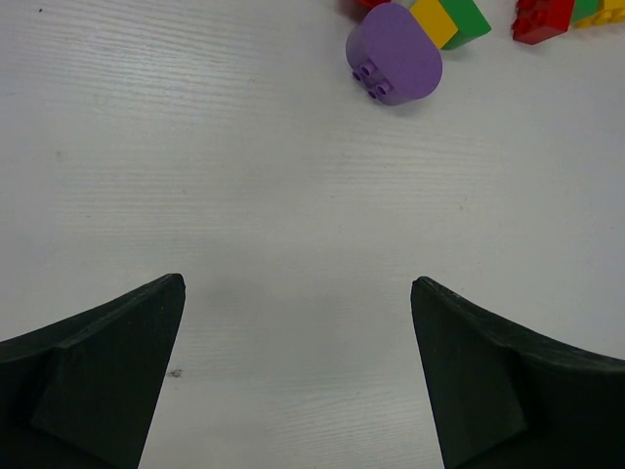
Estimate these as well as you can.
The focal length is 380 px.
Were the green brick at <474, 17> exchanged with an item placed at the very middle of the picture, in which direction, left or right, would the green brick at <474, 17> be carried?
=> left
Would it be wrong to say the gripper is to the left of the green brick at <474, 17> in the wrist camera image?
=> no
